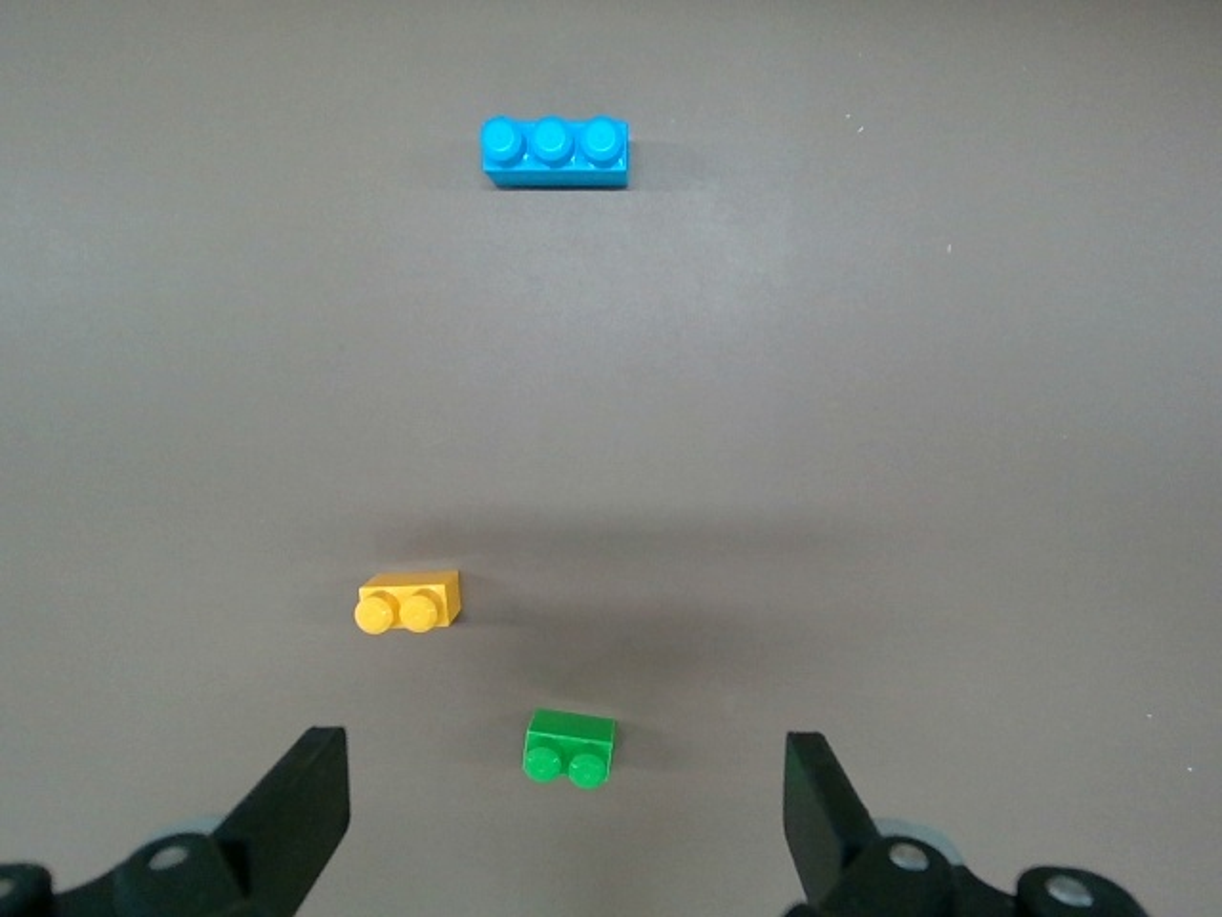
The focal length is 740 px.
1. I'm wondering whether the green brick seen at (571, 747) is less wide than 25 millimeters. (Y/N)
N.
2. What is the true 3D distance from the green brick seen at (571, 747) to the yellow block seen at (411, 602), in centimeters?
Best guess: 15.5 centimeters.
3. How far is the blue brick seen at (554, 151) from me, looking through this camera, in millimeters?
Somewhere near 463 millimeters.
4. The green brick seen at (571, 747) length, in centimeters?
6.6 centimeters.
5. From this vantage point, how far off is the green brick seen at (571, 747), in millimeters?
Close to 527 millimeters.
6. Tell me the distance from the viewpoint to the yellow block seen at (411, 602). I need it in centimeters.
50.2 centimeters.
